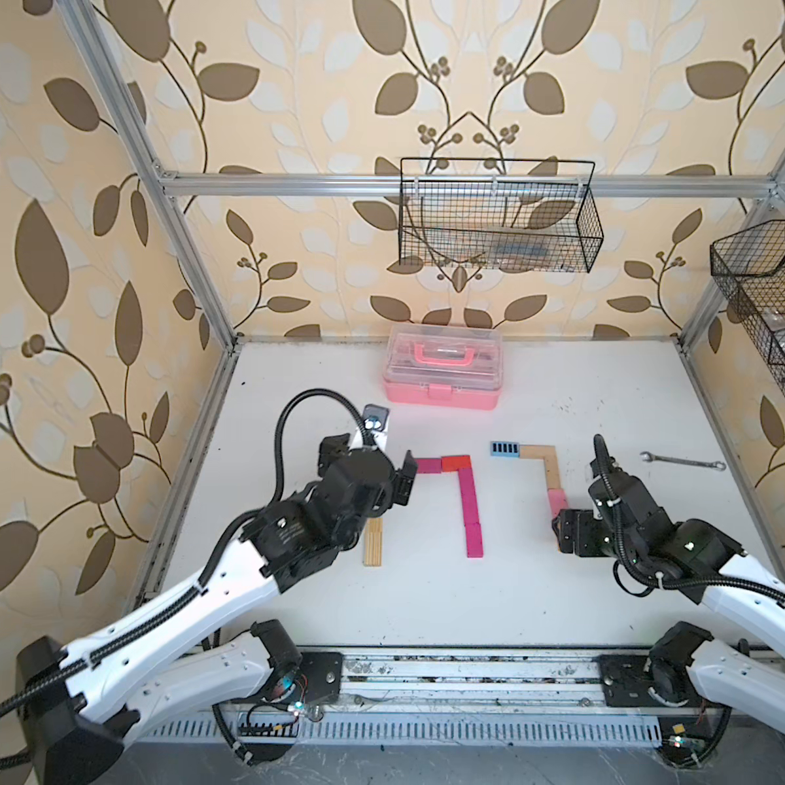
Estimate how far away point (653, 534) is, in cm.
59.4
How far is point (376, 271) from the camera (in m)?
1.107
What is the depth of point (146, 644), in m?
0.430
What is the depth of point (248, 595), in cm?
46.3
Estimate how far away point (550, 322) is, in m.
1.223
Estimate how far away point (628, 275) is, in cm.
111.7
